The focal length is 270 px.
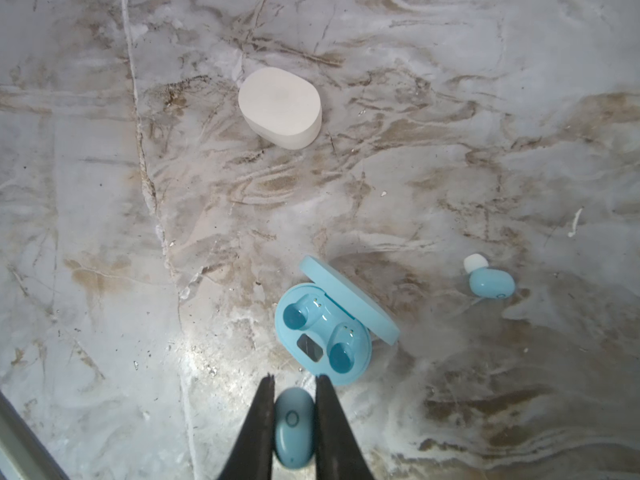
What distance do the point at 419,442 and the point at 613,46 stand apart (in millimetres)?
264

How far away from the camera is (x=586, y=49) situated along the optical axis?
19.4 centimetres

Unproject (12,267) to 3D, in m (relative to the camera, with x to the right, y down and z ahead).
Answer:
(-0.250, 0.021, 0.194)

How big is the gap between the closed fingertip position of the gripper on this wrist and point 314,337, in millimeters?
59

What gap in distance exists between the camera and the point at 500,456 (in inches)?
6.12

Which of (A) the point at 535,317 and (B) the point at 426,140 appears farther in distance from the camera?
(B) the point at 426,140

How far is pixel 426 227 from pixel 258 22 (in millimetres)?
204

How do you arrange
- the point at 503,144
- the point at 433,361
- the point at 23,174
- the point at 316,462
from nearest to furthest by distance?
1. the point at 316,462
2. the point at 433,361
3. the point at 503,144
4. the point at 23,174

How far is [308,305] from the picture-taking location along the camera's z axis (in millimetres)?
158

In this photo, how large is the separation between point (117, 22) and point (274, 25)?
153 millimetres

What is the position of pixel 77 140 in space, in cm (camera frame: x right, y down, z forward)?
(-20.9, -8.0, 21.1)

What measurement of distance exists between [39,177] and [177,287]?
16.2cm

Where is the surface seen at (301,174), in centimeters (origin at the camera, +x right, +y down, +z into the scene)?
(-1.5, -4.4, 19.2)

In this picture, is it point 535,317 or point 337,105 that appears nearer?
point 535,317

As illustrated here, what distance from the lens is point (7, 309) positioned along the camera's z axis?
188 mm

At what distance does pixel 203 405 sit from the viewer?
0.551ft

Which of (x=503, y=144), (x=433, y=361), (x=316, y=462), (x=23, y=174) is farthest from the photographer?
(x=23, y=174)

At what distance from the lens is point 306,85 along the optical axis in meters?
0.176

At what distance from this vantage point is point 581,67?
0.192 meters

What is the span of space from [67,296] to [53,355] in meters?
0.040

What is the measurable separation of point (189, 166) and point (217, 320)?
0.111 metres

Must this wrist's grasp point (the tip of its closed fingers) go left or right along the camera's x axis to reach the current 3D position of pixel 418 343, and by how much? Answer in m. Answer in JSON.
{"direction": "right", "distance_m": 0.067}

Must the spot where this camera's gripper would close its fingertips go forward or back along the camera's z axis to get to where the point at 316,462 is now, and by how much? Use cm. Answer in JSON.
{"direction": "back", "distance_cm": 1.7}

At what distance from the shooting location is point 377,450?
15.9cm

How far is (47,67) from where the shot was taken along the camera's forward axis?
0.227 meters

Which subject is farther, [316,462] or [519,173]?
[519,173]

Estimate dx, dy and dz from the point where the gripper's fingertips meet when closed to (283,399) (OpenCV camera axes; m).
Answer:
(-0.003, -0.005, -0.013)
